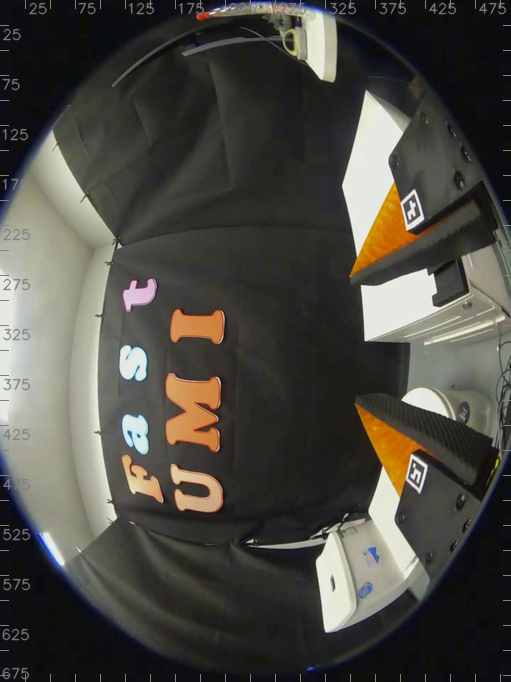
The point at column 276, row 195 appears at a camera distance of 39 inches.
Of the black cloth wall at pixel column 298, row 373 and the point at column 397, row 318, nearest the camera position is the point at column 397, row 318.
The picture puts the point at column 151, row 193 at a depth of 38 inches.
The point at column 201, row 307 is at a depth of 46 inches.
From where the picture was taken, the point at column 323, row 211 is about 41 inches away.
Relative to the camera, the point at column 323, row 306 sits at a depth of 45 inches.
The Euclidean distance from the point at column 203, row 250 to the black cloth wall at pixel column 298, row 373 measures 34 inches.
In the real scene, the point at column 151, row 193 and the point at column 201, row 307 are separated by 29 inches, point to point.
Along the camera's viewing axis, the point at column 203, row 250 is 47 inches out.
